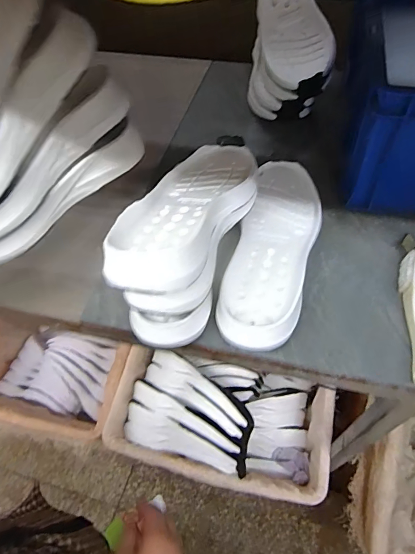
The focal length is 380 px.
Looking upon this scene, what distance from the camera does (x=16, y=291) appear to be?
1.559ft

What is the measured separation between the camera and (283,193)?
0.523 m

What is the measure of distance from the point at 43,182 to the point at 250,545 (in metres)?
1.146

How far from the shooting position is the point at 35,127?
1.242 feet

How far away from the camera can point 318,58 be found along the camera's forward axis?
1.904 ft

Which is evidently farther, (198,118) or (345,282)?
(198,118)

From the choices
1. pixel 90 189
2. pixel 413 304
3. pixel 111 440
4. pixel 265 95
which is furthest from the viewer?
pixel 111 440

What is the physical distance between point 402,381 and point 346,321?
8.4 centimetres

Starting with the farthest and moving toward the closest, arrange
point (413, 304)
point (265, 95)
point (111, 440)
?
point (111, 440)
point (265, 95)
point (413, 304)

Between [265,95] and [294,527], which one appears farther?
[294,527]

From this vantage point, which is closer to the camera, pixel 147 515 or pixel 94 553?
pixel 147 515

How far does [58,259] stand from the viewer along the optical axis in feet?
1.630

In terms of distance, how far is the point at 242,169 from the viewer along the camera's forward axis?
0.481 meters

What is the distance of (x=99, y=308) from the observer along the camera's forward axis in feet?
1.487

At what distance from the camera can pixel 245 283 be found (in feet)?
1.407

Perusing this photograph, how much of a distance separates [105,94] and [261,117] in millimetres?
307

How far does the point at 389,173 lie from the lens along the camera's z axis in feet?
1.519

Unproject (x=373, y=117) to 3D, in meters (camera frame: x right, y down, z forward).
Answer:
(0.188, -0.179, 0.422)

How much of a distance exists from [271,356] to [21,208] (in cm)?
29.4

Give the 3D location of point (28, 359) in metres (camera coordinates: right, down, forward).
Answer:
(-0.519, 0.241, 1.104)

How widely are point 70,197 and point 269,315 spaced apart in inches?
10.35

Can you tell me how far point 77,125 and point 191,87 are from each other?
15.79 inches

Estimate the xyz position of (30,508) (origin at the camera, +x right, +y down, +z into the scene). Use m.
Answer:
(-0.334, 0.439, 0.709)
